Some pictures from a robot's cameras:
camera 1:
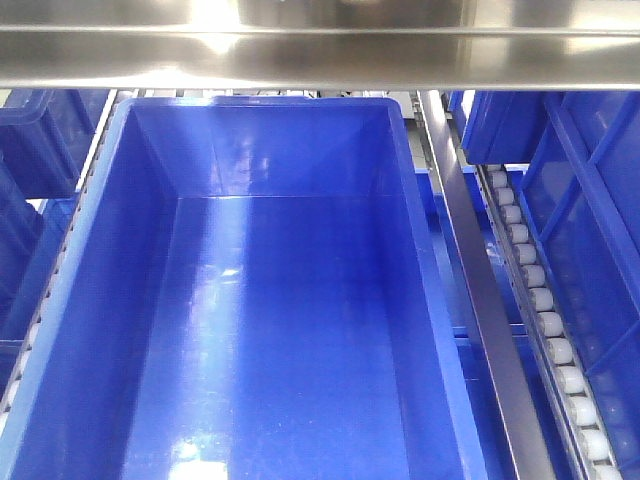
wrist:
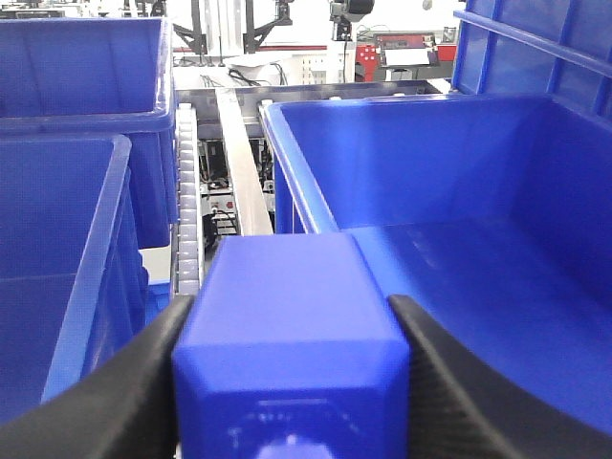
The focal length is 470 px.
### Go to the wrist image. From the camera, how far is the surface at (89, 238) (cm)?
The estimated depth of the surface at (89, 238) from the camera is 31.2 cm.

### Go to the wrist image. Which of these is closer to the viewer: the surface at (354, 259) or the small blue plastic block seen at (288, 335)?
Of the small blue plastic block seen at (288, 335) and the surface at (354, 259), the one nearer the lens is the small blue plastic block seen at (288, 335).

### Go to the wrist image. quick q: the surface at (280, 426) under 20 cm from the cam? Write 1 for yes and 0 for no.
1

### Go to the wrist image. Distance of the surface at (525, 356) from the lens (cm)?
The distance between the lens and the surface at (525, 356) is 43.0 cm.

